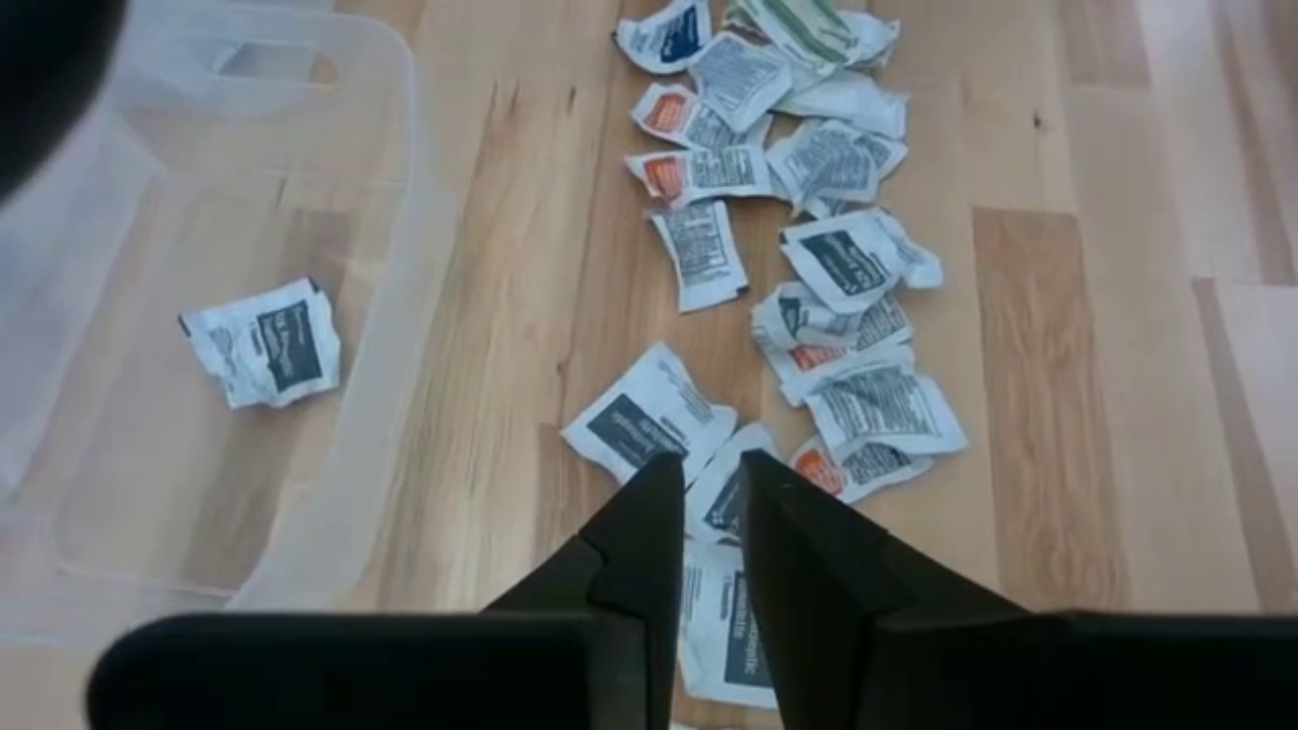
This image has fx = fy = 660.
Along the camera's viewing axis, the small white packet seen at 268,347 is 25 cm out.
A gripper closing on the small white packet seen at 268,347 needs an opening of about 5 cm.
